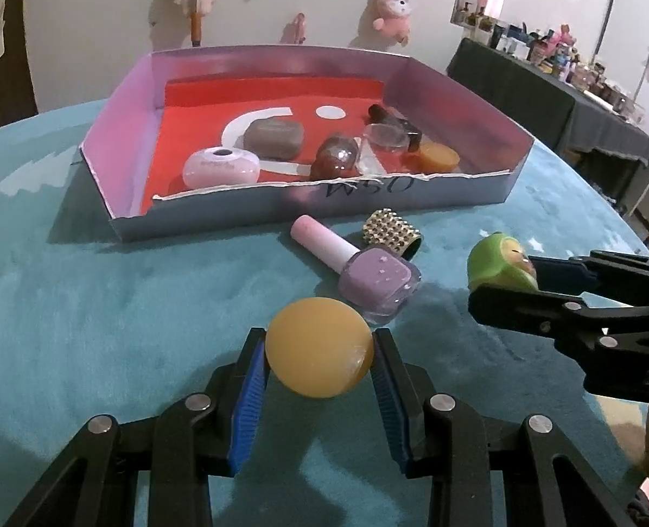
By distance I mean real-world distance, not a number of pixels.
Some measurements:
| distance point (394,360) to point (380,81) | 0.368 meters |
| point (188,205) range from camera | 0.165 meters |
| distance camera to point (525,52) | 1.180 meters |
| sensor-to-point (594,216) distance | 0.298 meters |
| far object point (447,20) vs point (380,81) | Point (447,20) |
